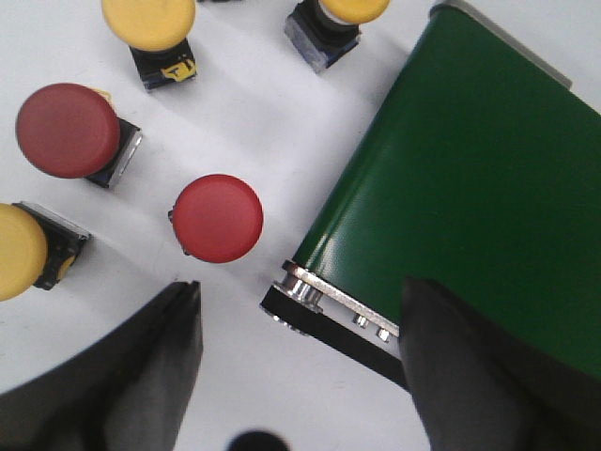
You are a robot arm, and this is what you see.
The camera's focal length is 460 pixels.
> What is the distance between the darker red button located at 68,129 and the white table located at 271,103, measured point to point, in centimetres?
12 centimetres
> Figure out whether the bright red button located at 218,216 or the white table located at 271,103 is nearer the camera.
the bright red button
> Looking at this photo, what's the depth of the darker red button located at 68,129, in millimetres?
185 millimetres
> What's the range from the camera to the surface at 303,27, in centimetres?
26 centimetres
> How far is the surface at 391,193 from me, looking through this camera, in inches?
9 inches
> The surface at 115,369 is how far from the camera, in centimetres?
7 centimetres
